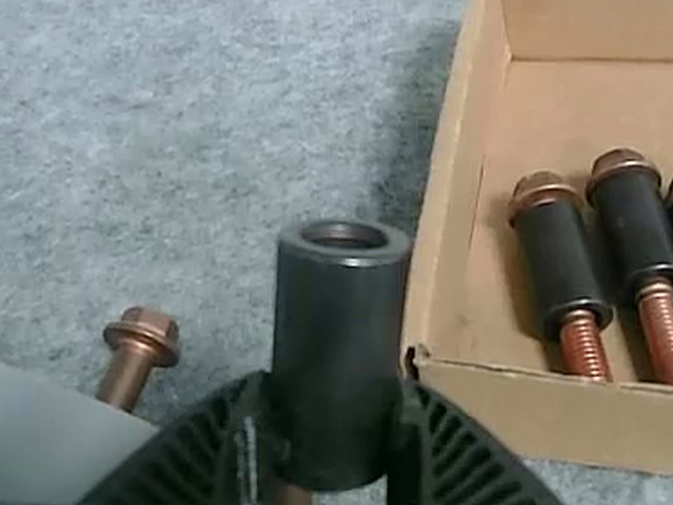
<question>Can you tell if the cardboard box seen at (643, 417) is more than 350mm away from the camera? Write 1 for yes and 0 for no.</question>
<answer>0</answer>
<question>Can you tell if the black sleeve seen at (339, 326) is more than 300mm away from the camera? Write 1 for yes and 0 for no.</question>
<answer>0</answer>
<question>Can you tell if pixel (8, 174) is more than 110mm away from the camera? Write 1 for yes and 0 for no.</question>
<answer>1</answer>
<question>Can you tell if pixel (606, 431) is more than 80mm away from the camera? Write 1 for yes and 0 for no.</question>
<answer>1</answer>
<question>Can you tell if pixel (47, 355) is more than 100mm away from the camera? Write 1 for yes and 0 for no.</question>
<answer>1</answer>
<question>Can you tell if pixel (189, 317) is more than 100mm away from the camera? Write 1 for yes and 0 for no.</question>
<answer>1</answer>
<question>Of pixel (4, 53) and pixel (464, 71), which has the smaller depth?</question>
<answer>pixel (464, 71)</answer>
